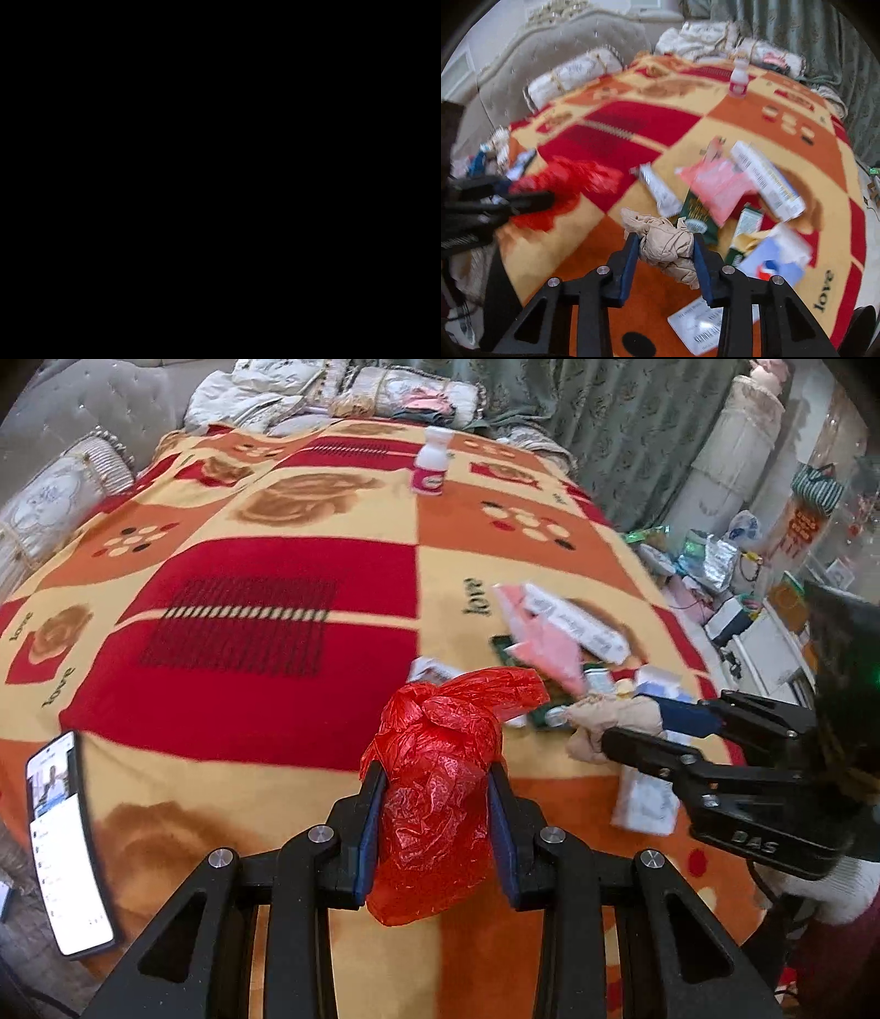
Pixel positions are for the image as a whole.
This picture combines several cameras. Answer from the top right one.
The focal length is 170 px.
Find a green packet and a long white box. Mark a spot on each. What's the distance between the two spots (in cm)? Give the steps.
Green packet: at (696, 216), depth ≈ 17.3 cm
Long white box: at (767, 181), depth ≈ 17.6 cm
Gap in the image plane ≈ 10.0 cm
Depth gap = 17.6 - 17.3 = 0.3 cm
Total distance = √(gap in the image plane² + depth gap²) = √(10.0² + 0.3²) = 10.0 cm
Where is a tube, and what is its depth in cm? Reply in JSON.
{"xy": [660, 192], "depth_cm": 19.2}
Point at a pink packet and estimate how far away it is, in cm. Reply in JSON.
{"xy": [715, 186], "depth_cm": 16.6}
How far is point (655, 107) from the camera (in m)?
0.339
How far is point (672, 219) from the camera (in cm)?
18.3
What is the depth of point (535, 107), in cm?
62.2
